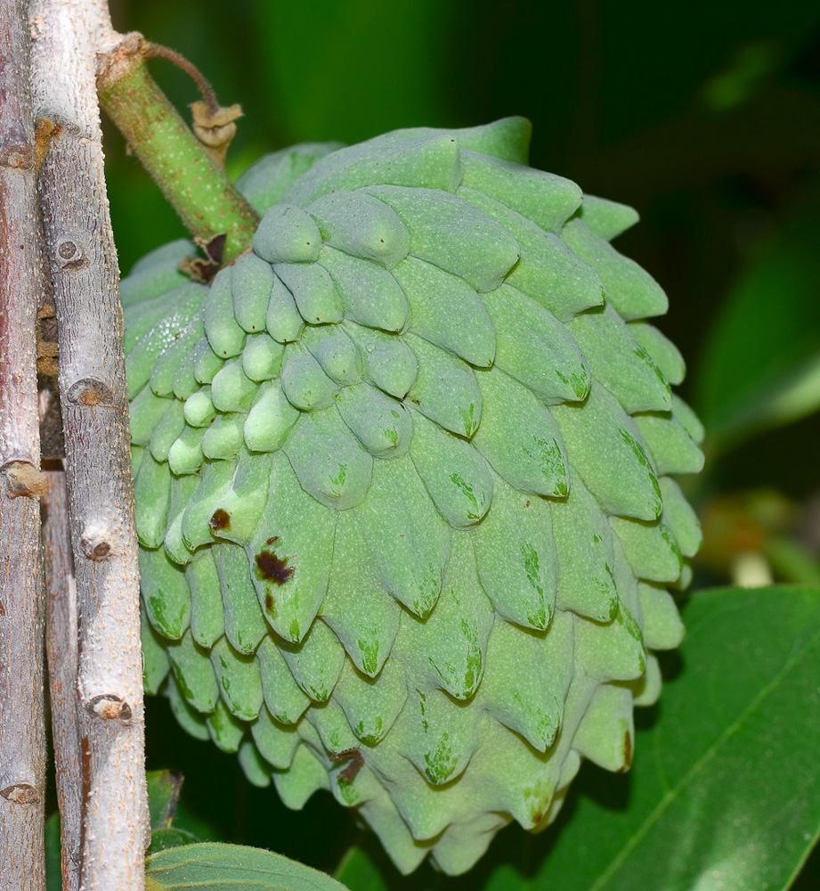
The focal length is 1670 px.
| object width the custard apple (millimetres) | 76 |
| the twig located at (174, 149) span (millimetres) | 35 |
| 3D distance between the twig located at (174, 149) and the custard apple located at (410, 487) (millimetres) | 66 |
